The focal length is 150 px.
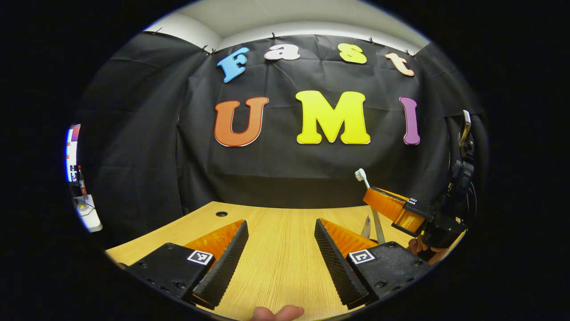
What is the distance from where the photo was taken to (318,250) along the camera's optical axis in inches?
12.22

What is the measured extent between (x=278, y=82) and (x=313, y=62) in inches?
10.39

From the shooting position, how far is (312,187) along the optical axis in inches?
23.85

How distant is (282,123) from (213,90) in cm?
49.3

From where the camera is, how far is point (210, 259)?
2.37 inches

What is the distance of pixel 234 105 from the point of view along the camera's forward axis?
65.4 cm

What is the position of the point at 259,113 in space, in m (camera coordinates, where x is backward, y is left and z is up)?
(-0.644, 0.116, 0.275)

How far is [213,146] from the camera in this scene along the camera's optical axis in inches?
25.43

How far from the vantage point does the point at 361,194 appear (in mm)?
583

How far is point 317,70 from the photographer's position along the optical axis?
0.605 meters

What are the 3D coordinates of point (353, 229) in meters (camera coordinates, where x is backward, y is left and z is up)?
(-0.393, -0.238, -0.257)

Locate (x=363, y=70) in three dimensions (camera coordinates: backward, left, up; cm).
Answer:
(-57.3, -47.3, 62.9)

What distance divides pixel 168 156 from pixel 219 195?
34.3 centimetres

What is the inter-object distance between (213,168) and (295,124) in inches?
18.11

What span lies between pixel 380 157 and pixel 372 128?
16.5cm

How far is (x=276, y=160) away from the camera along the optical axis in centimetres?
62.7

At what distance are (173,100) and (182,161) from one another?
386 millimetres

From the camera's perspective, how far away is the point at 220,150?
25.47 inches
